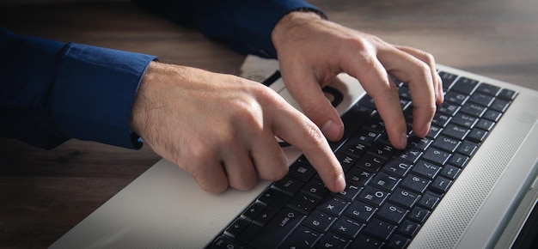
| required jaw opening for the shirt cuff at (97,94) | 7 centimetres |
| 3D dist the shirt cuff at (97,94) to the black key at (404,197) | 26 centimetres |
